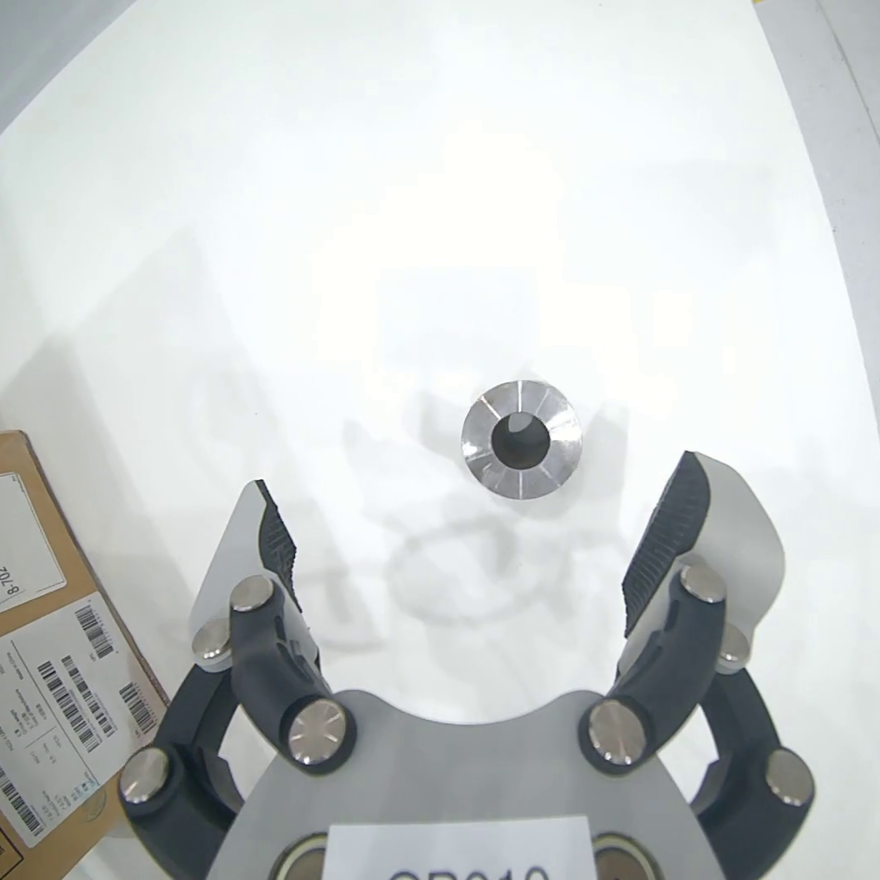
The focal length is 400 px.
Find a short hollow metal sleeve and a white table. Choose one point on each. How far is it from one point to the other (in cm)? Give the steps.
Short hollow metal sleeve: pixel (519, 437), depth ≈ 12.8 cm
White table: pixel (467, 209), depth ≈ 16.0 cm
Difference in the image plane ≈ 9.5 cm
Depth difference = 16.0 - 12.8 = 3.2 cm
Straight-line distance = sqrt(difference in the image plane^2 + depth difference^2) = sqrt(9.5^2 + 3.2^2) = 10.0 cm
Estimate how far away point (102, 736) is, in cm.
21.4
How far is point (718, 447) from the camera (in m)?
0.16
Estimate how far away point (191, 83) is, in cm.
16.6
